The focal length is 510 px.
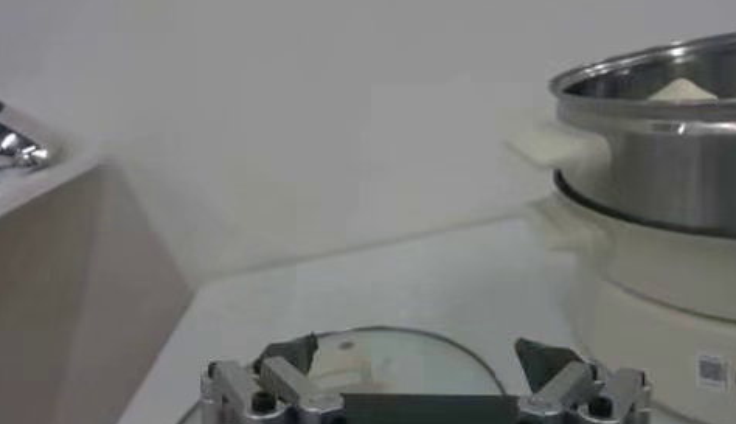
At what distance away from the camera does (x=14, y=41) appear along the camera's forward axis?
632 mm

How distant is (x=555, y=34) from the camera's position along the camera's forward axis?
0.62 meters

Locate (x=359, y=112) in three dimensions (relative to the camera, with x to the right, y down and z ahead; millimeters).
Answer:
(-10, -126, 655)

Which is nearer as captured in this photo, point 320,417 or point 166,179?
point 320,417

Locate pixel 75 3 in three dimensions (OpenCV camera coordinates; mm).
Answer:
(-341, -242, 616)

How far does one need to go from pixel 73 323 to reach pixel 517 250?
2.109ft

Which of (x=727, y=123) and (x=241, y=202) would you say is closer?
(x=727, y=123)

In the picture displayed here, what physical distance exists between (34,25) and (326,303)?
1.560 feet

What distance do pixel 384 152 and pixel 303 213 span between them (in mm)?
139

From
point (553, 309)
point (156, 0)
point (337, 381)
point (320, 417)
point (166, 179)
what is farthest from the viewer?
point (166, 179)

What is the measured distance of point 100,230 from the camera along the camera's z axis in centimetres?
71.7

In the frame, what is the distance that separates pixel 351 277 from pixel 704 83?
425 millimetres

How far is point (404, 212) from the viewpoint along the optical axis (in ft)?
2.31

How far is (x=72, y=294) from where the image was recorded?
29.58 inches

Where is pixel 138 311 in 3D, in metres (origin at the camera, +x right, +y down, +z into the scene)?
(-0.333, 0.145, 0.761)

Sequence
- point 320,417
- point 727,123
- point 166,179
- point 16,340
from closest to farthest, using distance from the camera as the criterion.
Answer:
point 320,417
point 727,123
point 166,179
point 16,340

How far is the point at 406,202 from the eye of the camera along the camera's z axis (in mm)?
697

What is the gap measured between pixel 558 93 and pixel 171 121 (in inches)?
19.50

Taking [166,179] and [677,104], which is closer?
[677,104]

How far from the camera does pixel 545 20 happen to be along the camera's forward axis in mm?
612

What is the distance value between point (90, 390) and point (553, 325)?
0.72 metres

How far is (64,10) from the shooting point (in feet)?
2.03

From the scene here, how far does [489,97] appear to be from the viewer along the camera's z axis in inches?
25.44
